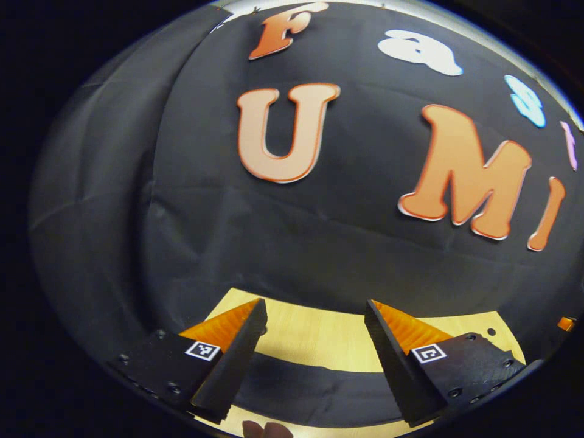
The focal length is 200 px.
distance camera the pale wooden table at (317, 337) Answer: Its depth is about 0.441m.
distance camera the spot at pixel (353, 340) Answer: Its depth is about 0.428m.
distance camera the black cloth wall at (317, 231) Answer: Its depth is about 0.506m.
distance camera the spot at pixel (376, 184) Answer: Its depth is about 0.400m.
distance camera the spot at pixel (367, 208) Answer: Its depth is about 0.429m.
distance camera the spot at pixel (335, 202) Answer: Its depth is about 0.457m.
